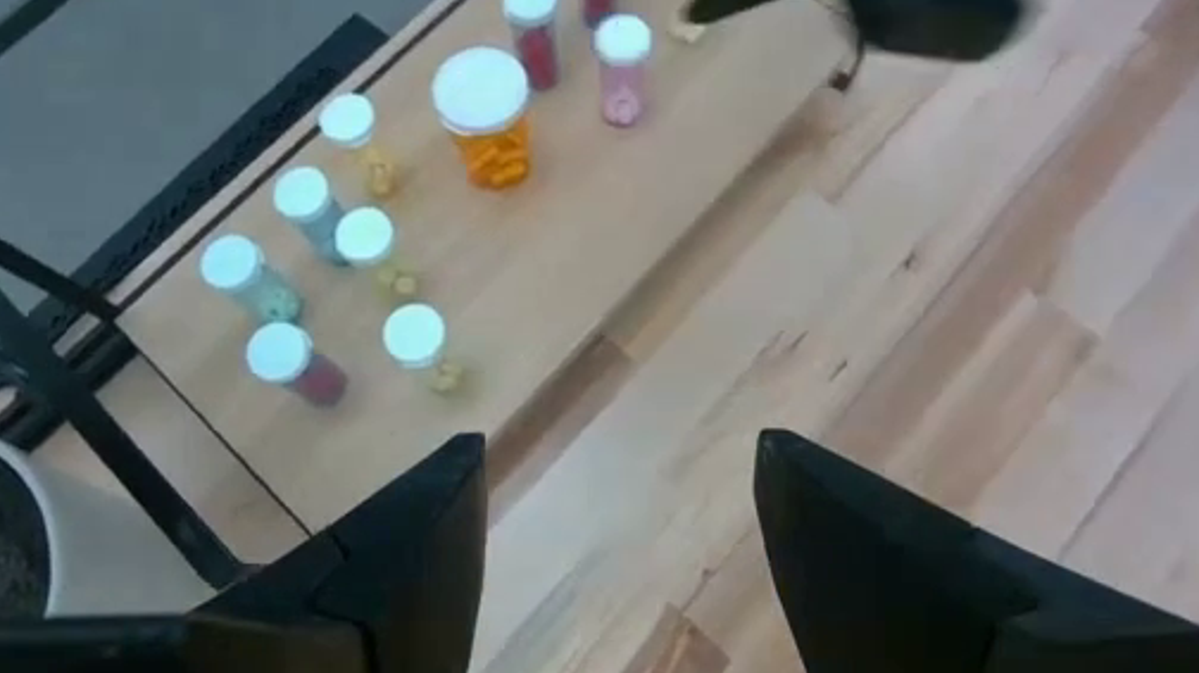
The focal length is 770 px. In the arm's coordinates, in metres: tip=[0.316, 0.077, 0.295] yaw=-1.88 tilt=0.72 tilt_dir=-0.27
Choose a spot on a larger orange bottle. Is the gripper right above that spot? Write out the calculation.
Larger orange bottle: pixel (491, 122)
Where the gripper would land: (596, 585)
Error right in the image ≈ -0.044 m
Error up in the image ≈ 0.198 m
Image right, in the arm's axes = (cos(yaw), sin(yaw)) = (cos(-1.88), sin(-1.88)) = (-0.304, -0.953)
Image up, in the arm's axes = (-sin(yaw), cos(yaw)) = (0.953, -0.304)
Move = error right * image right + error up * image up = -0.044 * (-0.304, -0.953) + 0.198 * (0.953, -0.304) = (0.202, -0.018) m
New position = tip + move = (0.316, 0.077) + (0.202, -0.018) = (0.518, 0.059) m
Distance to move = sqrt(0.202^2 + (-0.018)^2) = 0.203 m
Lined up (within 0.02 m)? 0.203 >= 0.02, so no
